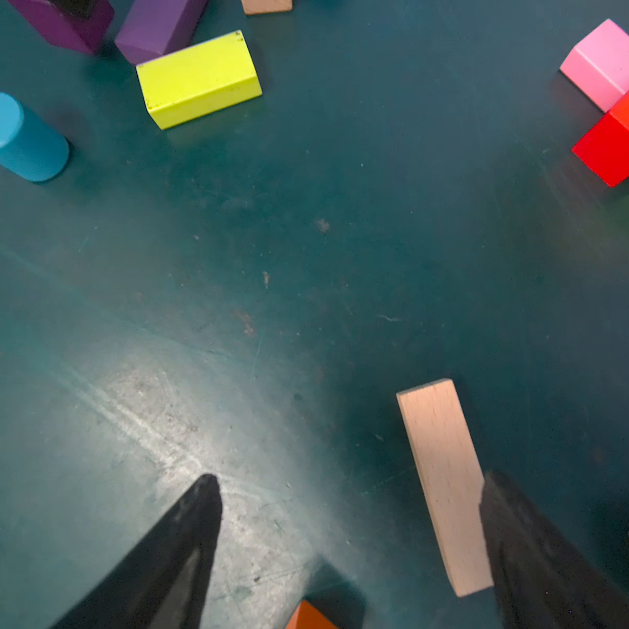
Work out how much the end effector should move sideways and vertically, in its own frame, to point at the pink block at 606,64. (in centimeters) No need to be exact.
Shift 14 centimeters right and 11 centimeters up.

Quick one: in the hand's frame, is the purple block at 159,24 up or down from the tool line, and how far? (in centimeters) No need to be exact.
It's 13 centimeters up.

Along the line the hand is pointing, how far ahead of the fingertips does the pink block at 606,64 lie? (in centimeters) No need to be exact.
About 16 centimeters along the axis.

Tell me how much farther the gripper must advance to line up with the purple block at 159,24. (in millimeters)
Around 177 millimeters to go.

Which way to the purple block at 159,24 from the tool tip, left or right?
Left!

